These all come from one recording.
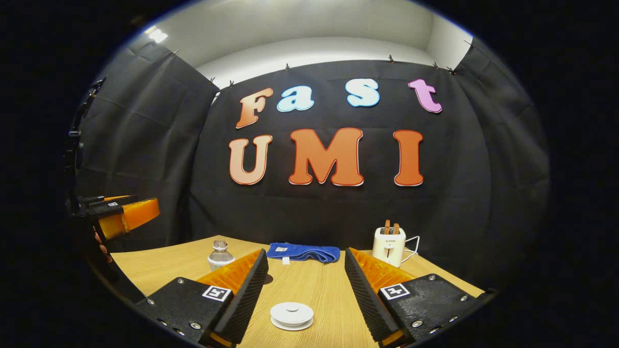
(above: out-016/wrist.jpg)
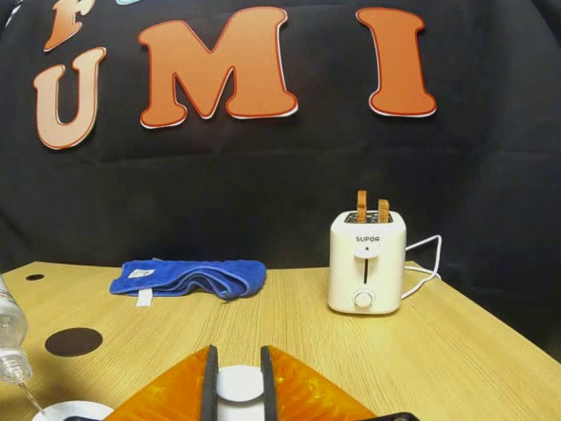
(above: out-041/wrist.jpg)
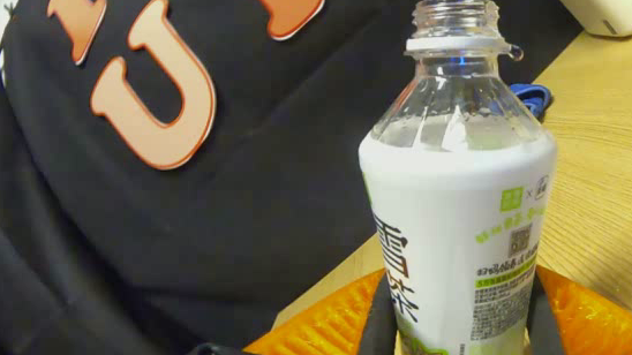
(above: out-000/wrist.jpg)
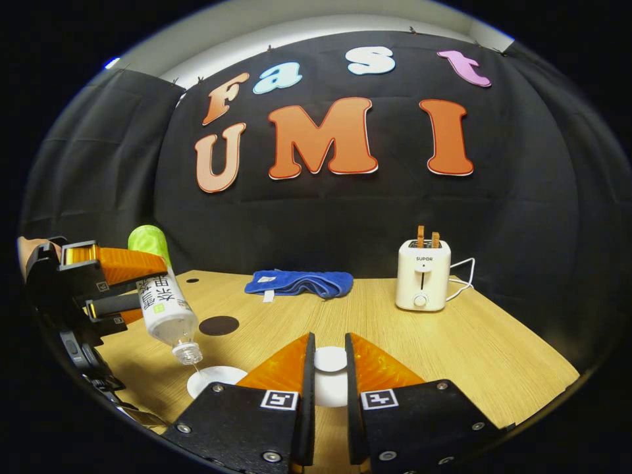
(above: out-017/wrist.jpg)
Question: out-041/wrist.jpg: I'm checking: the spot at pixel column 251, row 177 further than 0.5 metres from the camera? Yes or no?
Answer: Yes

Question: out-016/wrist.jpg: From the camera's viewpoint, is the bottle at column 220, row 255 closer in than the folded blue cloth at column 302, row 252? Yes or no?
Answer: Yes

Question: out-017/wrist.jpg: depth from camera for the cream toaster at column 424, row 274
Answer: Approximately 0.364 metres

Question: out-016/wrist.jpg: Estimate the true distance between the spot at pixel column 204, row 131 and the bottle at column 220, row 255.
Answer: Approximately 1.156 metres

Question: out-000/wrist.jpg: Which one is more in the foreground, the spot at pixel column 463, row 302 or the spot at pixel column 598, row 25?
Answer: The spot at pixel column 463, row 302

